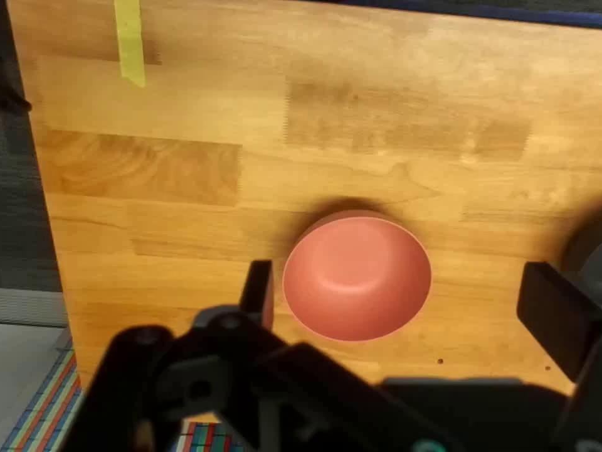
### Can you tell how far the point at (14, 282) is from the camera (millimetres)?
1683 millimetres

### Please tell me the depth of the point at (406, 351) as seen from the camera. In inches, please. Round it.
25 inches

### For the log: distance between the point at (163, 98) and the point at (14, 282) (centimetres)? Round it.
152 centimetres

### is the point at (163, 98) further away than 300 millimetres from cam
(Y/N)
Y

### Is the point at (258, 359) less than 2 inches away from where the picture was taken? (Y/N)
N

